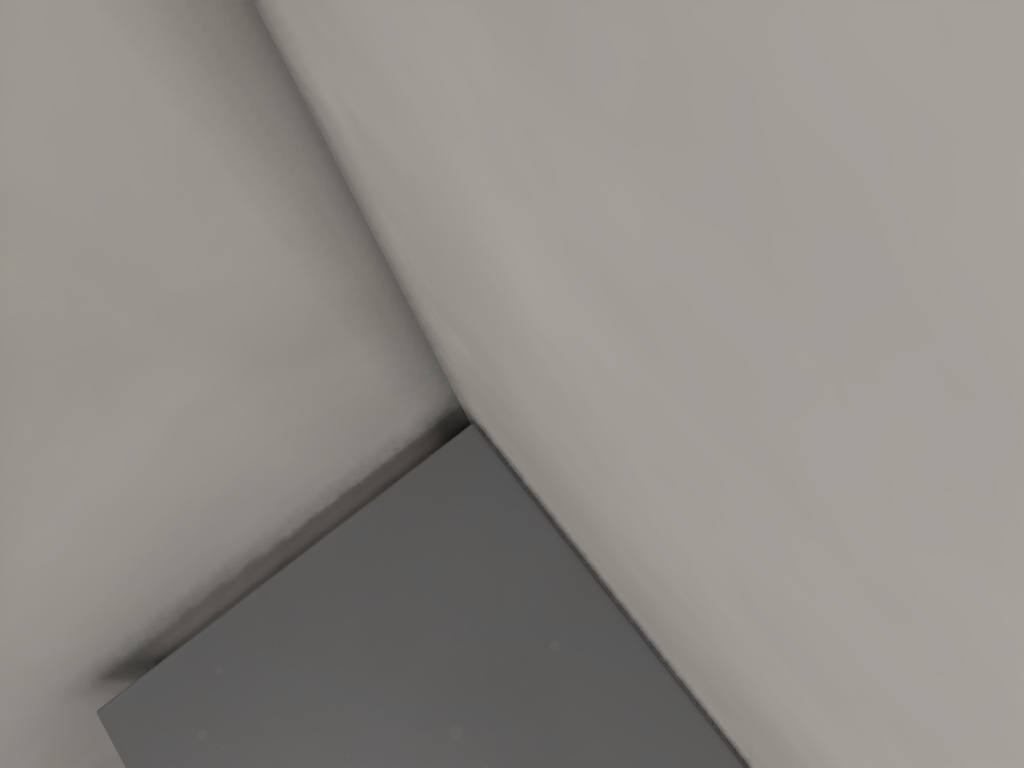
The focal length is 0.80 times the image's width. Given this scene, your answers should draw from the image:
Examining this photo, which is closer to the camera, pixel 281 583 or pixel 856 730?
pixel 856 730

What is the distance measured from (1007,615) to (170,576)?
2.053 ft

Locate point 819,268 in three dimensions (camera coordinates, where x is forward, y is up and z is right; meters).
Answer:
(0.089, 0.012, 0.033)

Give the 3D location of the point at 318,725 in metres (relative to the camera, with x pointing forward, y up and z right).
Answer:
(0.657, -0.271, -0.154)

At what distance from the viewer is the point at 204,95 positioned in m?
0.304

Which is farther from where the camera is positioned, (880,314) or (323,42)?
(323,42)

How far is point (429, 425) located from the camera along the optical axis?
2.418 ft

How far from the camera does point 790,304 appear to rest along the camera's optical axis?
0.099 meters

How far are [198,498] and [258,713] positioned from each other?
217 mm

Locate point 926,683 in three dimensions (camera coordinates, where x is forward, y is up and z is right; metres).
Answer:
(0.147, -0.053, 0.074)

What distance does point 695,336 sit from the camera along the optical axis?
0.133 meters

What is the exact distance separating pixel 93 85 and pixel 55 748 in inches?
28.30

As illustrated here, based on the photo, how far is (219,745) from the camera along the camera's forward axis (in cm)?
65.9

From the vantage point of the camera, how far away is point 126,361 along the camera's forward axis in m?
0.394

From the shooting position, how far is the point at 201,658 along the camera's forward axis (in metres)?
0.681

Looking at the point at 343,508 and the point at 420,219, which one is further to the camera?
the point at 343,508

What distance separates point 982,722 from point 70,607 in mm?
574

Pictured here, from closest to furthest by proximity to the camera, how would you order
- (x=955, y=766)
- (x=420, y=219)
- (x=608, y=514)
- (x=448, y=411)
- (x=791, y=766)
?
(x=955, y=766) < (x=420, y=219) < (x=608, y=514) < (x=791, y=766) < (x=448, y=411)

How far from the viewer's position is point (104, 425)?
42.3cm

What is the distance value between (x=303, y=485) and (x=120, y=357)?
0.284m

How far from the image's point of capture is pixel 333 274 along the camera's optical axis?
1.477 feet

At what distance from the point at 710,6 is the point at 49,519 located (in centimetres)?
48.3

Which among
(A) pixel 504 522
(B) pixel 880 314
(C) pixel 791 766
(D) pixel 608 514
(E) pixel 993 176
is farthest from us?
(A) pixel 504 522
